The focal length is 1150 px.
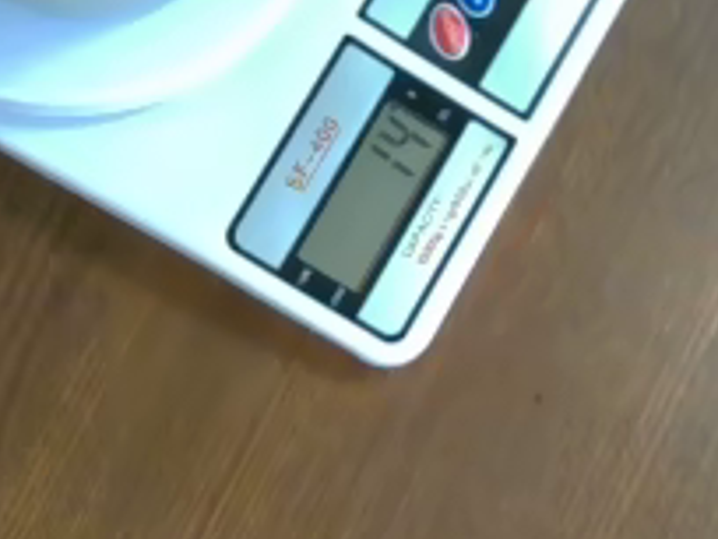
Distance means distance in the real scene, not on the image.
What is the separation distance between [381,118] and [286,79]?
2.8 centimetres

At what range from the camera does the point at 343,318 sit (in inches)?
12.25

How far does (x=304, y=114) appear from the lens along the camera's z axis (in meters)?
0.32

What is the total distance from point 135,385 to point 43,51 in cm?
9.4

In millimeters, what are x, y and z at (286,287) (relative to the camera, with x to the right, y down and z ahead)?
(-20, 5, 310)

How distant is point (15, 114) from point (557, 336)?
0.530 feet

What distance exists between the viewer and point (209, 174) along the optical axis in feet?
1.02

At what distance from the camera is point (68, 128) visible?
311 mm

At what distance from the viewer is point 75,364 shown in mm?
323

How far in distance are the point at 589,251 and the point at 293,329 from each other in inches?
3.50

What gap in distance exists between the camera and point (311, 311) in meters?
0.31

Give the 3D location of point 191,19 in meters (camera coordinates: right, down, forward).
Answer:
(-0.043, -0.064, 0.302)

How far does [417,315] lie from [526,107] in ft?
0.22

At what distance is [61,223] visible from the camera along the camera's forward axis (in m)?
0.33

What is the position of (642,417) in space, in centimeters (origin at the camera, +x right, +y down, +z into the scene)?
(8.1, 4.3, 32.7)

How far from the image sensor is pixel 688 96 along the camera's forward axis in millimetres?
348

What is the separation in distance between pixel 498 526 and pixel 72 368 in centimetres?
12.9

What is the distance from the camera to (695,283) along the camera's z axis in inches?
13.23
